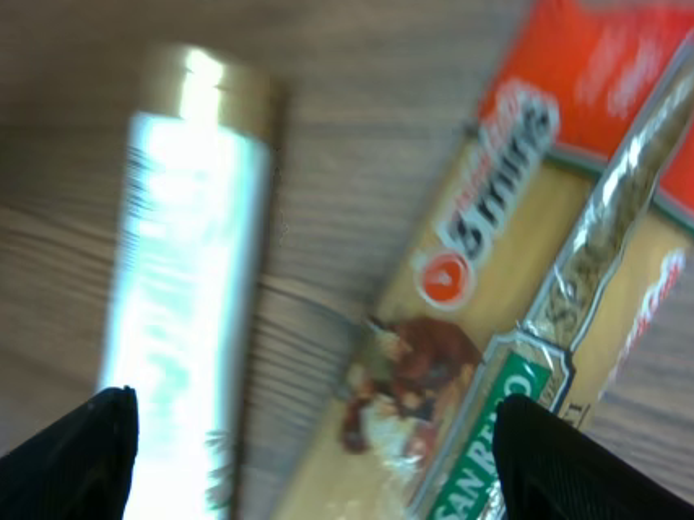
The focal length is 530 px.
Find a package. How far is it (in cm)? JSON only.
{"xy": [637, 98], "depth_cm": 14.8}
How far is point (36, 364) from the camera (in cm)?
26.6
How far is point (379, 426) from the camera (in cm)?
17.8
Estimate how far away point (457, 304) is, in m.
0.168
